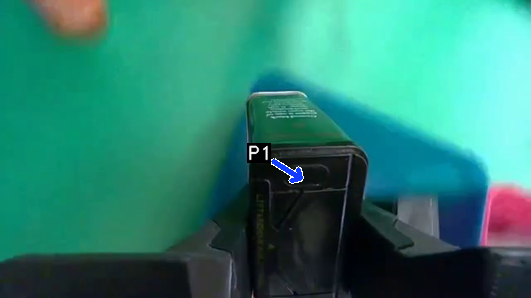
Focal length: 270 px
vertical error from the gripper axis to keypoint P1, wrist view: up by 2.4 centimeters
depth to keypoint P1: 7.0 centimeters
